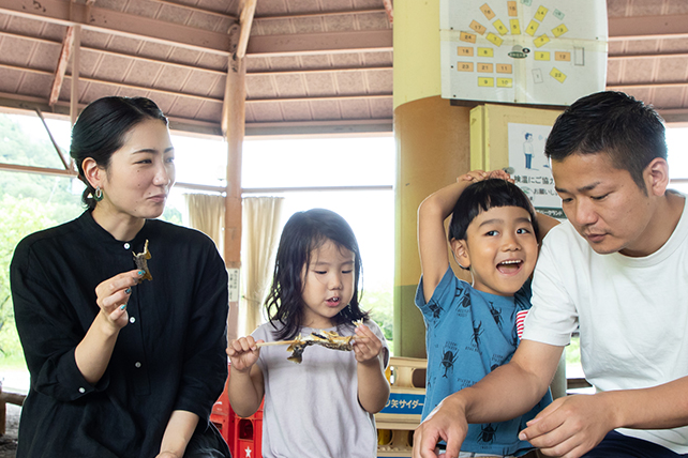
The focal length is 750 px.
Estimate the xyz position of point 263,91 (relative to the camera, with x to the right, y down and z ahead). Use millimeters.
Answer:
(-1108, -1897, 10499)

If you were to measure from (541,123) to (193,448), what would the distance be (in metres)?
2.03

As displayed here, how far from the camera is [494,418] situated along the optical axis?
1959mm

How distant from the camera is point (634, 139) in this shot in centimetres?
189

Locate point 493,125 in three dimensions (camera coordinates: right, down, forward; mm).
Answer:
(658, -454, 3275)

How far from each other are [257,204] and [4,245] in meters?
10.4

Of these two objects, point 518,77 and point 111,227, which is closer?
point 111,227

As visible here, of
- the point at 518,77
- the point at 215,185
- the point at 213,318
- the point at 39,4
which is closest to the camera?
the point at 213,318

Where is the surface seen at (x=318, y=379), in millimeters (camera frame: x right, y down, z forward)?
(-83, 503, 2491)

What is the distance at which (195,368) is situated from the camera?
2439 mm

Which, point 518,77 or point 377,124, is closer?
point 518,77

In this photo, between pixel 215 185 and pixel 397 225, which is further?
pixel 215 185

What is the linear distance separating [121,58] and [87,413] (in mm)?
8472

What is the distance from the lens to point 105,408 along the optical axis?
224cm

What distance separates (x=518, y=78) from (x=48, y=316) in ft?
7.16

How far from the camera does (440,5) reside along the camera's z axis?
3.31m

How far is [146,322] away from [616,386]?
144cm

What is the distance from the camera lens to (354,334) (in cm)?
236

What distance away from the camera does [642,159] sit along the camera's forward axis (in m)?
1.90

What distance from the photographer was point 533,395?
2.04 metres

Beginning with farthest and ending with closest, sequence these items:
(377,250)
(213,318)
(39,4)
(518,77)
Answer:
(377,250)
(39,4)
(518,77)
(213,318)

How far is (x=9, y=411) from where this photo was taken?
9.16m

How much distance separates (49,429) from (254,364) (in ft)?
2.06
